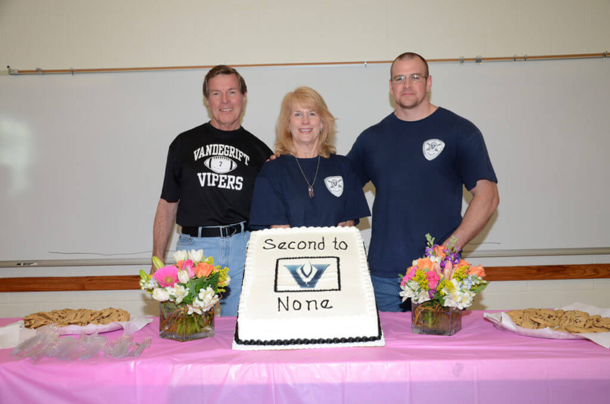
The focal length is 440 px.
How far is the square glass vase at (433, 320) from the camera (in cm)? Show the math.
Opposite edges: (411, 317), (461, 322)
Real size ≈ 18.0 cm
Size in the image = √((461 − 411)² + (322 − 317)²) = 50 px
Distance = focal length × real size ÷ size in the image = 440 × 18.0 ÷ 50 = 158.4 cm
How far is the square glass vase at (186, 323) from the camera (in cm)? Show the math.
Opposite edges: (159, 321), (214, 321)
Real size ≈ 19.7 cm
Size in the image = 214 − 159 = 55 px
Distance = focal length × real size ÷ size in the image = 440 × 19.7 ÷ 55 = 157.6 cm
